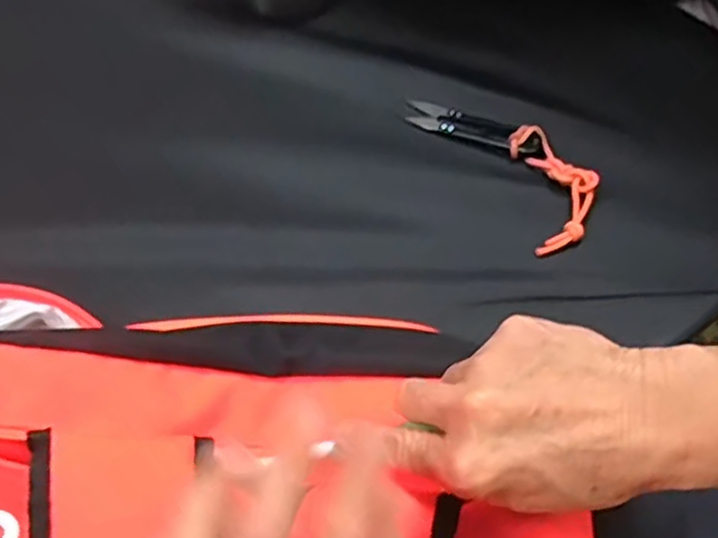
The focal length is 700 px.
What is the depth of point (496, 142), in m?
0.454
